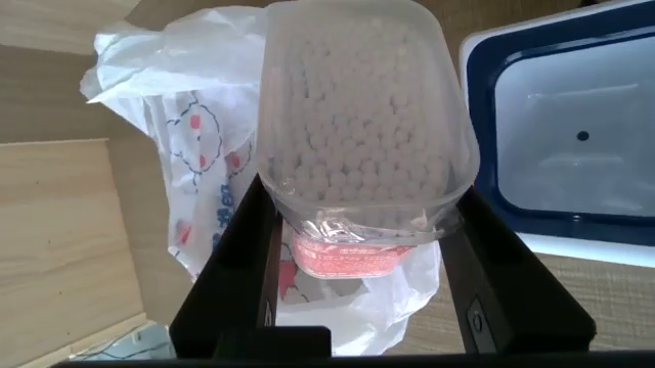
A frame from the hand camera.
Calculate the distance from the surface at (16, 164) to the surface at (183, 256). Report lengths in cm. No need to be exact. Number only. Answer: 36
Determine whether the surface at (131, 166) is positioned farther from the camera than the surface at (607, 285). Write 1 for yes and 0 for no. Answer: 1
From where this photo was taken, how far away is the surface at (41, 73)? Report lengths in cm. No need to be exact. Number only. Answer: 52
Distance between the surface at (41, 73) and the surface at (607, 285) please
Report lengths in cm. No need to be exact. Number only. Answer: 73
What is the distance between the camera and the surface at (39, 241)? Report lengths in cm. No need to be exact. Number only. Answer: 51
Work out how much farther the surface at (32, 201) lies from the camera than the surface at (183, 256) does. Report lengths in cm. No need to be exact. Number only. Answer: 15
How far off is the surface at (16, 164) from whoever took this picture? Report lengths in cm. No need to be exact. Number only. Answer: 50
